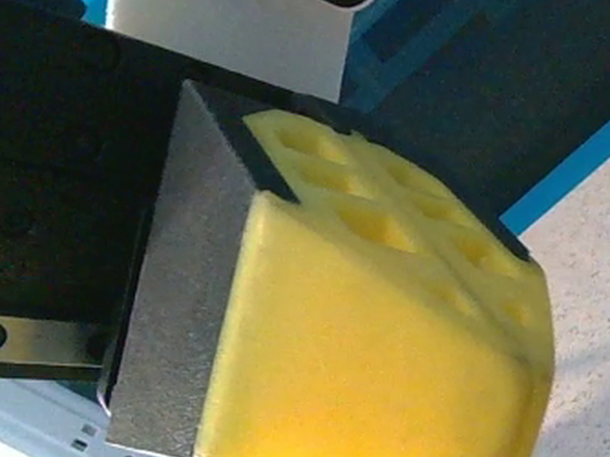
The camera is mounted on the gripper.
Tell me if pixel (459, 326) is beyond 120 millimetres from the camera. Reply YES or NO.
NO
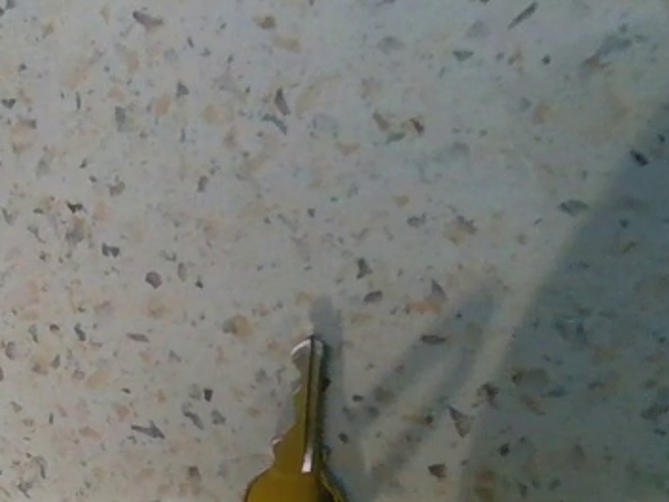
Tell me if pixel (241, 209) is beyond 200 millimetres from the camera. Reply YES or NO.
NO
